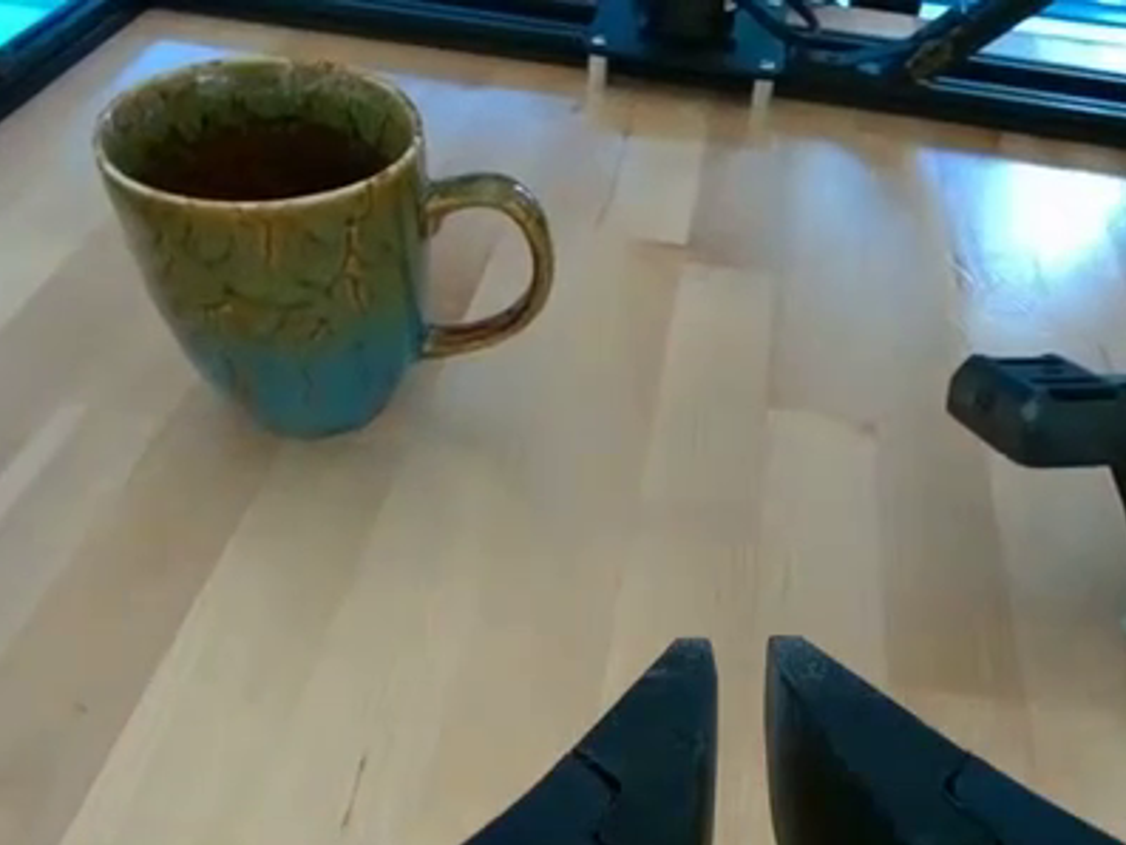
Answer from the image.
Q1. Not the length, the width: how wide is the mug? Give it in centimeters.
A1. 10 cm

